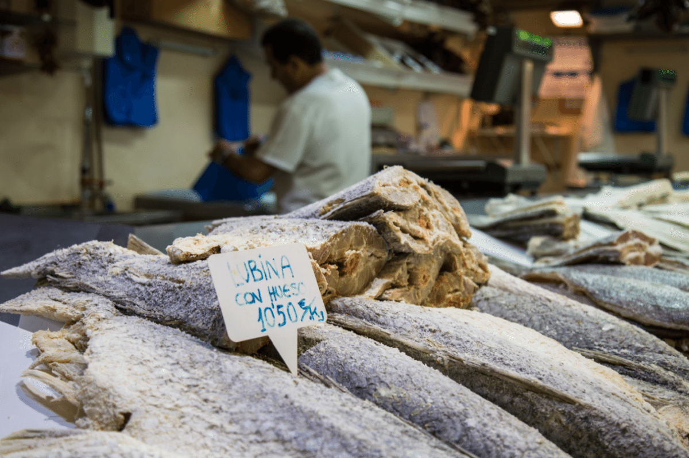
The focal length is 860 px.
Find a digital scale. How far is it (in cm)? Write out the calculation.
Position in the image: (502, 88)
Edge pixels: (458, 193), (534, 34)
Size in pixels = √((534 - 458)² + (193 - 34)²) = 176 px
Actual size ≈ 62.0 cm
Depth = focal length × actual size / size in pixels = 860 × 62.0 / 176 = 303.0 cm
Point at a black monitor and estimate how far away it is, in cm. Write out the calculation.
Position in the image: (509, 65)
Edge pixels: (477, 100), (536, 34)
Size in pixels = √((536 - 477)² + (100 - 34)²) = 89 px
Actual size ≈ 30.3 cm
Depth = focal length × actual size / size in pixels = 860 × 30.3 / 89 = 292.8 cm
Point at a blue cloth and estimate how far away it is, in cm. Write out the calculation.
Position in the image: (130, 82)
Edge pixels: (130, 124), (131, 29)
Size in pixels = √((131 - 130)² + (124 - 29)²) = 95 px
Actual size ≈ 38.3 cm
Depth = focal length × actual size / size in pixels = 860 × 38.3 / 95 = 346.7 cm
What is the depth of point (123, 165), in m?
3.53
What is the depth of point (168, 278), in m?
1.53
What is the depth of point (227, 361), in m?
1.44
